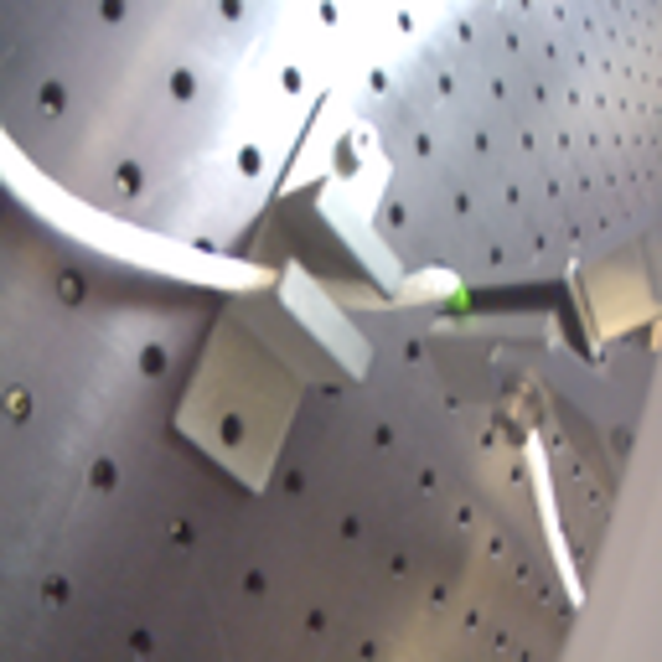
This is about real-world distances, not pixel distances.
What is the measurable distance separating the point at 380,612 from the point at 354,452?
44 millimetres

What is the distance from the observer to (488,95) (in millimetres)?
208

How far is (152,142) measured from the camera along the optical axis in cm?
12.8

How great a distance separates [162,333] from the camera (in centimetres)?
13.0

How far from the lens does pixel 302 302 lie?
0.122 meters

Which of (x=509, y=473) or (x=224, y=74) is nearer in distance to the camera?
(x=224, y=74)

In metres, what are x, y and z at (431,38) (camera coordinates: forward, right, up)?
(0.189, 0.036, 0.083)

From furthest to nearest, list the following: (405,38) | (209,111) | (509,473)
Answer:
(509,473) → (405,38) → (209,111)

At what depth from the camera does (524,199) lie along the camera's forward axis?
0.730ft

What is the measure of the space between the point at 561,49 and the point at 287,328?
206 millimetres

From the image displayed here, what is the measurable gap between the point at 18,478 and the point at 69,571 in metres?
0.021

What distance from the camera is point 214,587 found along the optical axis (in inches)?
5.41

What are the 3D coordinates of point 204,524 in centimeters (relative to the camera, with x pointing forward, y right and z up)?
(13.6, -3.4, -3.7)

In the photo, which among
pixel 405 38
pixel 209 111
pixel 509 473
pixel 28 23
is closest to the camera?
pixel 28 23

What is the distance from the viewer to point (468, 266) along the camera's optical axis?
7.82 inches

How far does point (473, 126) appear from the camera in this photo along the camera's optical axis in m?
0.201

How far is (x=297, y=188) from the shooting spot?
0.136 meters

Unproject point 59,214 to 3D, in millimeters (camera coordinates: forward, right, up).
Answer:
(106, -59, 19)

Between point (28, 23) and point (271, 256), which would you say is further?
point (271, 256)

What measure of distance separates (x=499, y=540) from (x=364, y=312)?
102mm

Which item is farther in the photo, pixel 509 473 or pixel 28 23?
pixel 509 473

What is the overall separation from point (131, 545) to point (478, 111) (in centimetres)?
17.0

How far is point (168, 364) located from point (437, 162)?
110 millimetres
